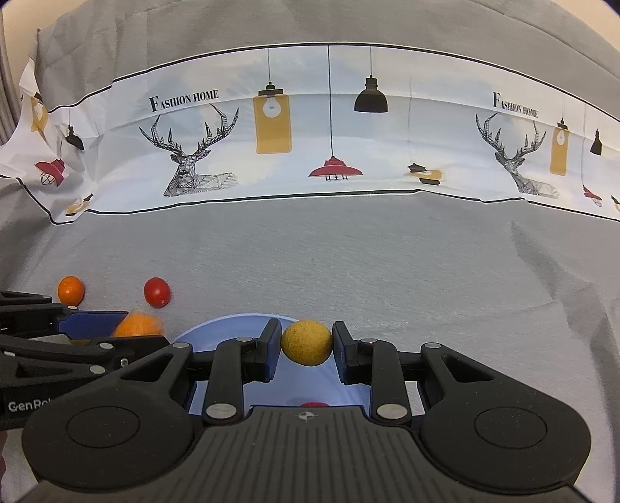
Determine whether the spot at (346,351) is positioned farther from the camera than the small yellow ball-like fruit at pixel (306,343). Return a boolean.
false
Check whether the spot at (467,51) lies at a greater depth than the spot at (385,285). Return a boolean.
true
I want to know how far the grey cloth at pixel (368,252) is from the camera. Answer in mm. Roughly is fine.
331
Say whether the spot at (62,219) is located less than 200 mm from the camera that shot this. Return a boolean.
false
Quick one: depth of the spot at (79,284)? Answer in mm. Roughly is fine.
284
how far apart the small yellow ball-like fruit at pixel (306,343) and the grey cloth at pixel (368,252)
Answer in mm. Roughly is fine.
216
